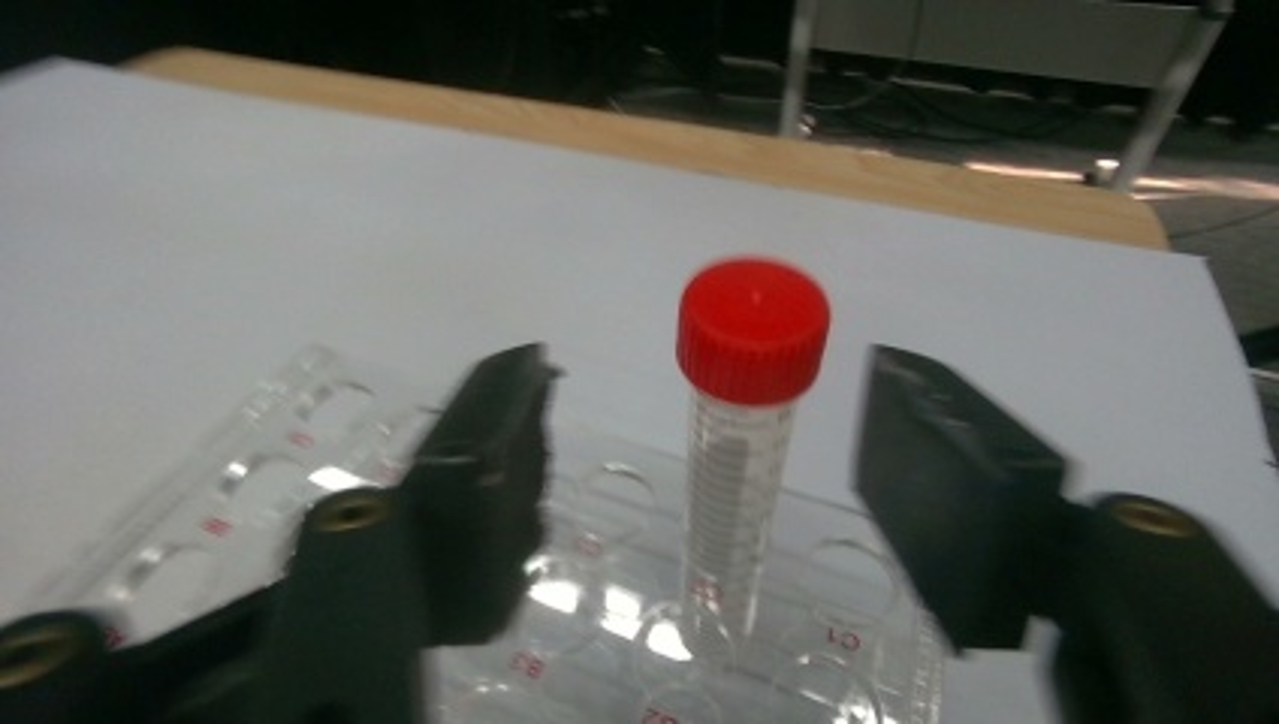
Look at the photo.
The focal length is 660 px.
- narrower than 2 inches, the red cap near <752, 306>?
A: No
B: Yes
- B: Yes
